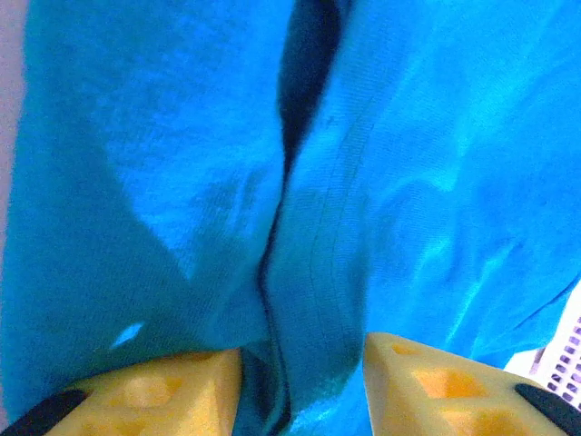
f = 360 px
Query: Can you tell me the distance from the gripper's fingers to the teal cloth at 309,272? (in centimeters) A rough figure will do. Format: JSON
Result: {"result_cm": 2}
